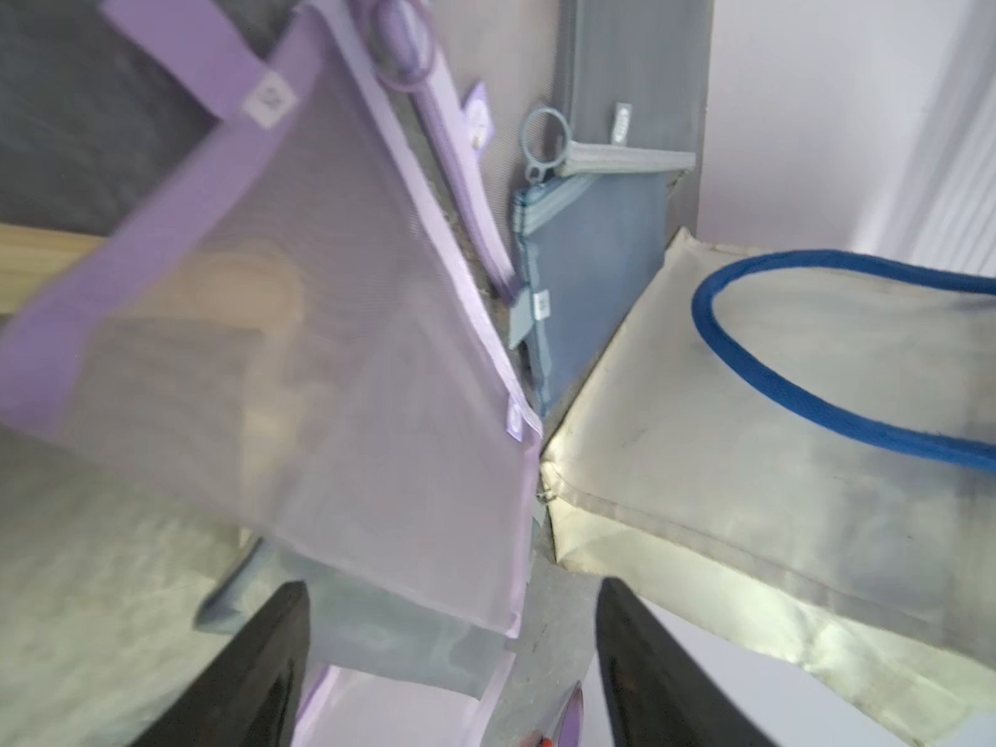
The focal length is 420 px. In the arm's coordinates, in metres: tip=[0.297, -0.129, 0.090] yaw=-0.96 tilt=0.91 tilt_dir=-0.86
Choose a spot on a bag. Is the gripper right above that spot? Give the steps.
Bag: pixel (846, 554)
Where the gripper would land: (268, 479)
Error right in the picture ≈ 0.203 m
Error up in the picture ≈ -0.086 m
Picture right, in the arm's axes = (cos(yaw), sin(yaw)) = (cos(-0.96), sin(-0.96)) = (0.574, -0.819)
Picture up, in the arm's axes = (-sin(yaw), cos(yaw)) = (0.819, 0.574)
Move = error right × picture right + error up × picture up = 0.203 × (0.574, -0.819) + (-0.086) × (0.819, 0.574) = (0.046, -0.216) m
New position = tip + move = (0.297, -0.129) + (0.046, -0.216) = (0.343, -0.345) m
Length of the move = √(0.046² + (-0.216)²) = 0.221 m
Lined up (within 0.02 m)? 0.221 ≥ 0.02, so no
